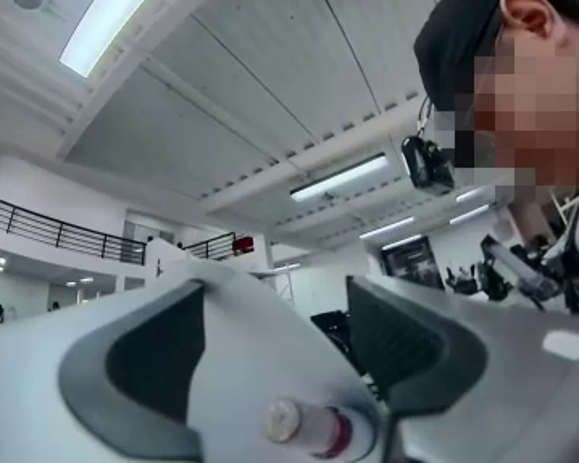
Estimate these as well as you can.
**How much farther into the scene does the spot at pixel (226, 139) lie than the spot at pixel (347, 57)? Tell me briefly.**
Just about 0.69 m.

